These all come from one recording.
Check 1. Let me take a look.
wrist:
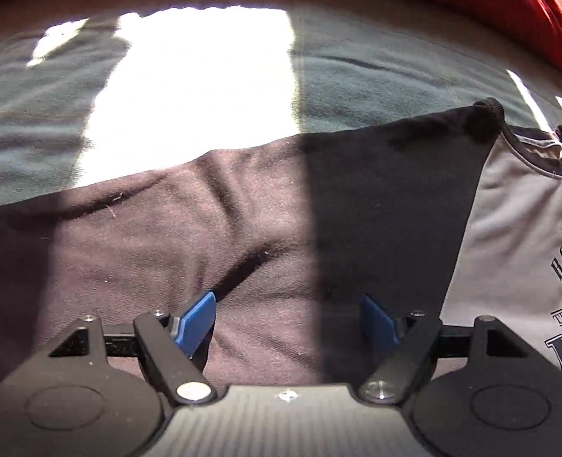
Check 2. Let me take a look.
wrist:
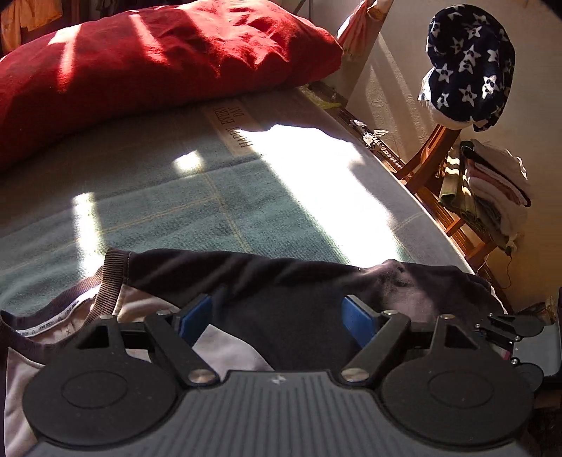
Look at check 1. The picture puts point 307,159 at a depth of 19.5 centimeters.
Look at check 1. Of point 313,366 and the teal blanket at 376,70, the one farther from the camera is the teal blanket at 376,70.
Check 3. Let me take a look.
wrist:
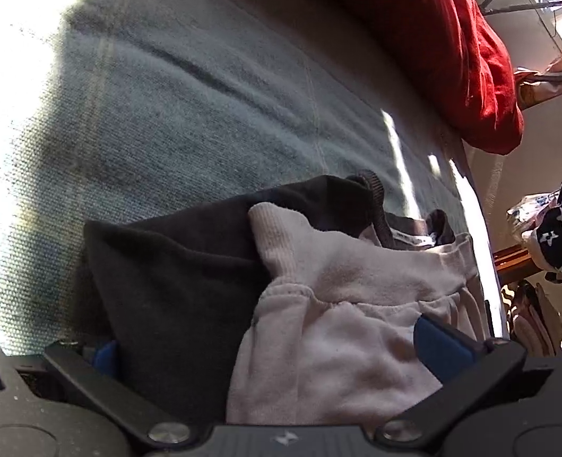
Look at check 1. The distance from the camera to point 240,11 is 27.5 centimeters.
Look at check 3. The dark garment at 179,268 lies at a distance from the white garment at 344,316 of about 8.7 centimeters.
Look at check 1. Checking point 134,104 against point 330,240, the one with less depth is point 330,240.
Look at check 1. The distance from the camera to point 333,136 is 20.6 centimeters.
